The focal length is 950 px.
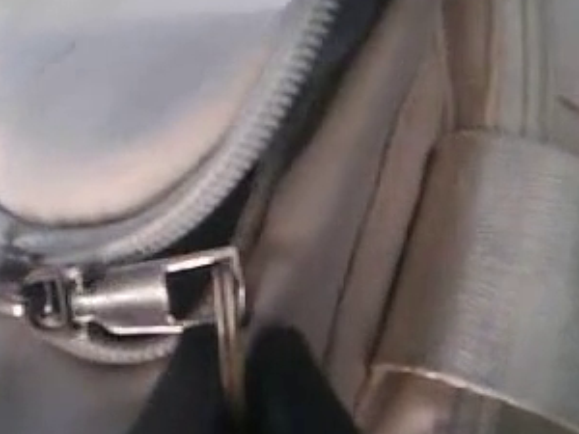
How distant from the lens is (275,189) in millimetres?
121

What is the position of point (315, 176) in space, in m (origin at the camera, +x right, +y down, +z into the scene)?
(0.003, -0.005, 0.121)

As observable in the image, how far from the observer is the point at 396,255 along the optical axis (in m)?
0.127

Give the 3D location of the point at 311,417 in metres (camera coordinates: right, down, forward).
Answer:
(0.002, 0.019, 0.094)

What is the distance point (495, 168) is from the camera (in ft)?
0.408

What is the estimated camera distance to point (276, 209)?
0.121 m

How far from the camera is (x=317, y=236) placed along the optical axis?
0.121 metres

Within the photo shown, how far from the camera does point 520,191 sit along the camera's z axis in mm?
123

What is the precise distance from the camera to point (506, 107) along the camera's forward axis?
0.417 feet

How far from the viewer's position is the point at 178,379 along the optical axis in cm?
10.1

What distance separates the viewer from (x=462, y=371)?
4.60 inches
